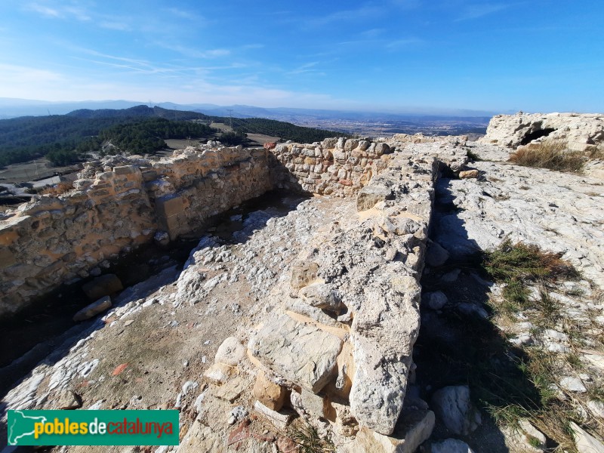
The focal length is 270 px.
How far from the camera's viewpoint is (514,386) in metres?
2.17

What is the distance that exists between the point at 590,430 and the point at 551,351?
0.71 m

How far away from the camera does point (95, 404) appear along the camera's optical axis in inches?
110

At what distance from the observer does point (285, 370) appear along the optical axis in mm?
1969

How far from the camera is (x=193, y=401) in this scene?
104 inches

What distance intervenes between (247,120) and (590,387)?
53015mm

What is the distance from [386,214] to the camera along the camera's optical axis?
377cm

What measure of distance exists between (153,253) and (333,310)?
15.8 feet

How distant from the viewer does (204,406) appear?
2.40 metres

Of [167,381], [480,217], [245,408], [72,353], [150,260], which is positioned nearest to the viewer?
[245,408]

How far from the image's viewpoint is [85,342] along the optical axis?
3572mm

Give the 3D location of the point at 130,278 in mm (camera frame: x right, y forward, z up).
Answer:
(-3195, 4945, -962)

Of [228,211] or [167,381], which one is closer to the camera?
[167,381]

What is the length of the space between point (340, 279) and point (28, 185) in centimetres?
2624

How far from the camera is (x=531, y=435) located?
188 centimetres

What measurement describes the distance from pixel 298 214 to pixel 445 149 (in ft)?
18.8

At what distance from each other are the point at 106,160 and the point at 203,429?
624 centimetres

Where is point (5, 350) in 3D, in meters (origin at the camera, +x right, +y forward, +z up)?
(-3.96, 3.55, -1.66)

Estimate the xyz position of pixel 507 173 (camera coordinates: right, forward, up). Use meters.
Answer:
(5.38, 6.95, 1.39)

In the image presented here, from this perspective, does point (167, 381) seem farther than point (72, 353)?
No

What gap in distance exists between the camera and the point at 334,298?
2.19 meters

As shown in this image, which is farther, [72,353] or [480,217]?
[480,217]

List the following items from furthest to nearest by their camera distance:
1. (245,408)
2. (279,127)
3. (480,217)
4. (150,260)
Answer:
1. (279,127)
2. (150,260)
3. (480,217)
4. (245,408)
